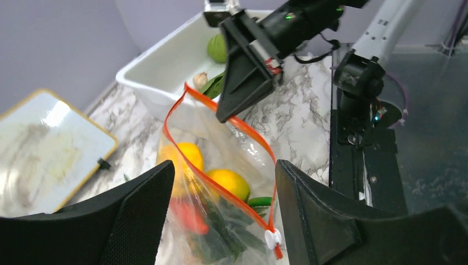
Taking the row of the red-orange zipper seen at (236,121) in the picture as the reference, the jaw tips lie below it.
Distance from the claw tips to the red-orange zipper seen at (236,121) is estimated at 5.9 in.
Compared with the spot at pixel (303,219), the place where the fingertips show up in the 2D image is higher.
